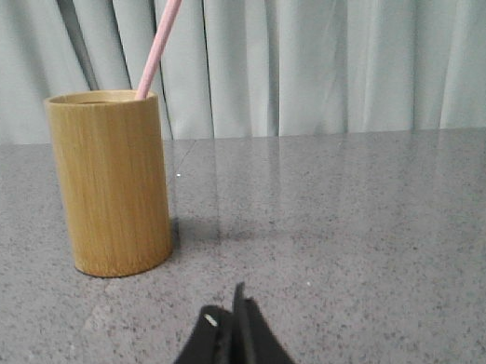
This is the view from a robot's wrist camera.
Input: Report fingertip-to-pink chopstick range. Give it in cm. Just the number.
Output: 24.8
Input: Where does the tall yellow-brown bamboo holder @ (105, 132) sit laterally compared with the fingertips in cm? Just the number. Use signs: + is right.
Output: -8.3
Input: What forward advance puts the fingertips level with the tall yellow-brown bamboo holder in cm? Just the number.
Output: 21.1
